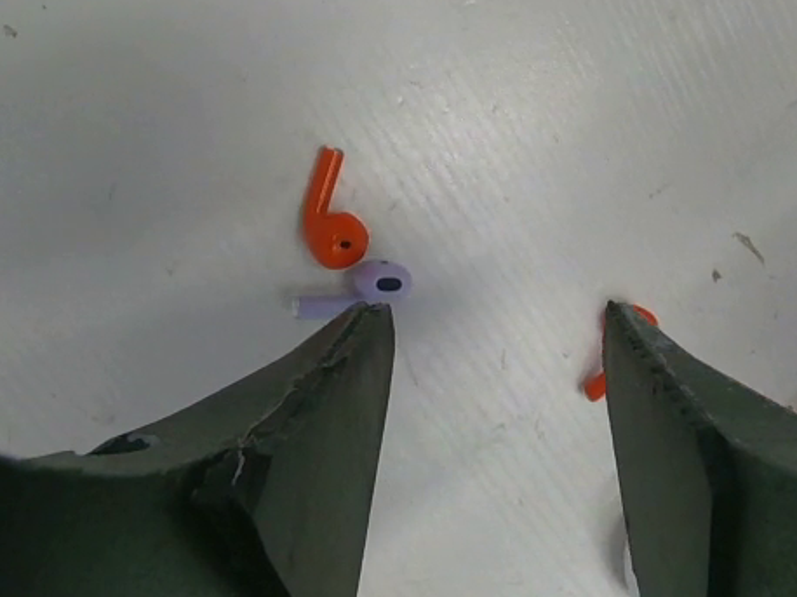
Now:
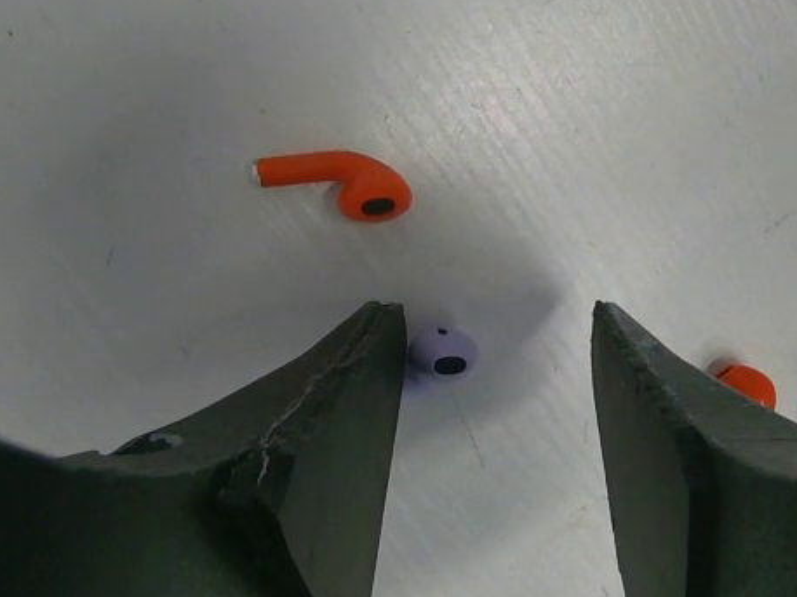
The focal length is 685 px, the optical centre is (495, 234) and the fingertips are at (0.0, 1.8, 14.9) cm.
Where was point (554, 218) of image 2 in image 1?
[476, 176]
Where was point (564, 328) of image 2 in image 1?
[486, 268]
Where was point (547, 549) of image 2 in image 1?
[468, 460]
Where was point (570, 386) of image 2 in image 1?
[490, 318]
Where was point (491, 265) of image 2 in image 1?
[425, 212]
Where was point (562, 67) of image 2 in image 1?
[483, 55]
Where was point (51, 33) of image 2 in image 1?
[76, 9]
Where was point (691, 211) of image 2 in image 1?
[588, 177]
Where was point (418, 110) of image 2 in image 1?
[367, 84]
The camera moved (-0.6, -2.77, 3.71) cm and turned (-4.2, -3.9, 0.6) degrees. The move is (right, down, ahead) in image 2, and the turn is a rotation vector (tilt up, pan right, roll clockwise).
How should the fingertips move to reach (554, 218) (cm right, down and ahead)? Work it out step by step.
Same point in image 1: (476, 176)
Lens distortion: small
Corrected for the turn = (476, 176) rotated by (4.2, 3.9, -0.6) degrees = (522, 125)
Parallax in y = 125 − 218 = -93 px
Pixels from centre = 125 − 234 = -109 px
Depth = (focal length × move down − pixels from centre × move ahead) ÷ parallax = (685 × (-2.77) − (-109) × 3.71) ÷ (-93) = (-1897.45 − (-404.39)) ÷ (-93) = -1493.06 ÷ (-93) = 16.1 cm
Right of the camera = (x − centre x) × depth ÷ focal length = (554 − 495) × 16.1 ÷ 685 = 1.4 cm
Down from the camera = (y − centre y) × depth ÷ focal length = (218 − 234) × 16.1 ÷ 685 = -0.4 cm
From the fingertips = (right, down, depth) − fingertips = (1.4, -0.4, 16.1) − (0.0, 1.8, 14.9) = (1.4, -2.2, 1.2) cm
Between the fingers? no
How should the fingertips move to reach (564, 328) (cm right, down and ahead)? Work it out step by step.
Same point in image 1: (486, 268)
Lens distortion: small
Corrected for the turn = (486, 268) rotated by (4.2, 3.9, -0.6) degrees = (533, 218)
Parallax in y = 218 − 328 = -110 px
Pixels from centre = 218 − 234 = -16 px
Depth = (focal length × move down − pixels from centre × move ahead) ÷ parallax = (685 × (-2.77) − (-16) × 3.71) ÷ (-110) = (-1897.45 − (-59.36)) ÷ (-110) = -1838.09 ÷ (-110) = 16.7 cm
Right of the camera = (x − centre x) × depth ÷ focal length = (564 − 495) × 16.7 ÷ 685 = 1.7 cm
Down from the camera = (y − centre y) × depth ÷ focal length = (328 − 234) × 16.7 ÷ 685 = 2.3 cm
From the fingertips = (right, down, depth) − fingertips = (1.7, 2.3, 16.7) − (0.0, 1.8, 14.9) = (1.7, 0.5, 1.8) cm
Between the fingers? maybe
